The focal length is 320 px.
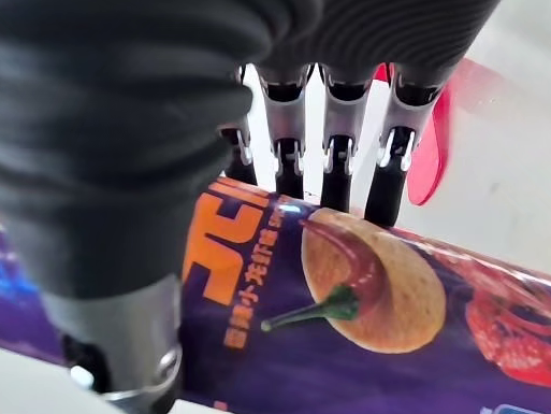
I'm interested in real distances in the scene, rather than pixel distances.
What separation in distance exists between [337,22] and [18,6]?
2.14 inches

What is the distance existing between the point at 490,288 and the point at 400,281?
1.05 inches

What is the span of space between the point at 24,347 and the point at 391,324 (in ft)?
0.31

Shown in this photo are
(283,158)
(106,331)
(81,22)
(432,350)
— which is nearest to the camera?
(81,22)

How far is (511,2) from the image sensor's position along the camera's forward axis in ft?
0.82

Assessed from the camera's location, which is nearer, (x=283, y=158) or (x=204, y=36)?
(x=204, y=36)

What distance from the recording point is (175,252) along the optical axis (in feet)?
0.20

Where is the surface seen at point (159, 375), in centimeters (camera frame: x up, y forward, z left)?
(-3.6, 6.9, 2.5)

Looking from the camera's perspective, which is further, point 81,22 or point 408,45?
point 408,45

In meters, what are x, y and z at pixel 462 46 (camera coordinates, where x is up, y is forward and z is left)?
(0.039, 0.078, -0.046)

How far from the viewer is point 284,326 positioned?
0.271ft

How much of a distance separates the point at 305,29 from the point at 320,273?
5.8 centimetres

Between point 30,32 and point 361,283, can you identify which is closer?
point 30,32

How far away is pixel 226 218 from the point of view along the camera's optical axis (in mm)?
92

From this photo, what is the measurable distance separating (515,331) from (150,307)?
9.1 cm

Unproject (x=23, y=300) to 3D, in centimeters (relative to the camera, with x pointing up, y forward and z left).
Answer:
(-2.3, 8.2, 6.3)

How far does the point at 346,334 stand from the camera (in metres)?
0.08

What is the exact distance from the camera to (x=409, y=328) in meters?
0.08

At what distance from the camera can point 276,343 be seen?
0.08m

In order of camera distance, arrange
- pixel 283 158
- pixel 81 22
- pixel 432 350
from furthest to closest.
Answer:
pixel 283 158, pixel 432 350, pixel 81 22

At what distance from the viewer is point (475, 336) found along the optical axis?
0.273ft

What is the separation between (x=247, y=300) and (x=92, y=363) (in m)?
0.04

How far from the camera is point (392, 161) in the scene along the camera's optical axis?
0.12m
